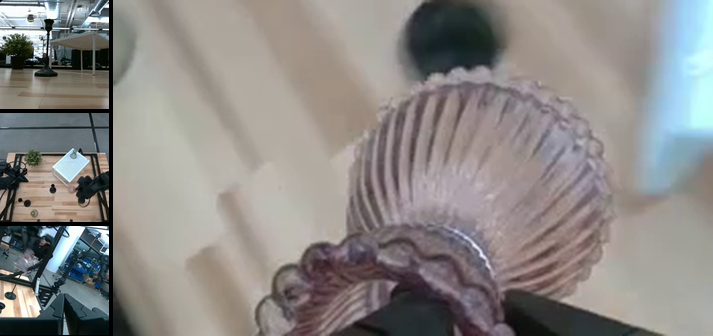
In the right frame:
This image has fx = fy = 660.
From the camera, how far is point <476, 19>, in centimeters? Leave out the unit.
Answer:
44.5
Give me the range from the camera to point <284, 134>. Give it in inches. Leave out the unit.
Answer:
18.7
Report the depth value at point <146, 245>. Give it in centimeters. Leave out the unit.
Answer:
48.3
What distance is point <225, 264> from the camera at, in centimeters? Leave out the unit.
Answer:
46.3
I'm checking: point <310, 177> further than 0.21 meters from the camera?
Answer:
yes
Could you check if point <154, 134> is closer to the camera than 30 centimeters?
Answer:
no
